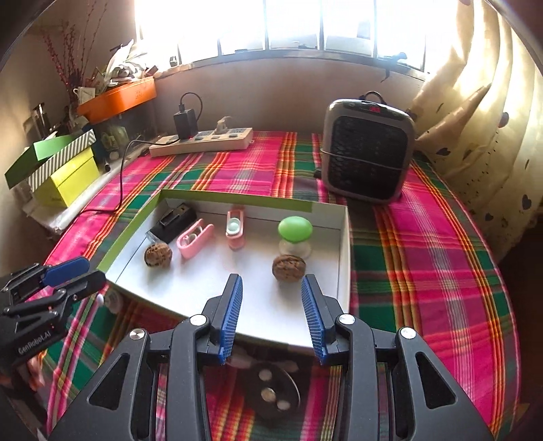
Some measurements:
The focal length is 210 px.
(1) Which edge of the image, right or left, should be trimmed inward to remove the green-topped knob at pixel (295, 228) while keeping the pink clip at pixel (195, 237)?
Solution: Right
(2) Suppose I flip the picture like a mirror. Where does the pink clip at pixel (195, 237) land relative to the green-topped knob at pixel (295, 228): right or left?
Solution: Right
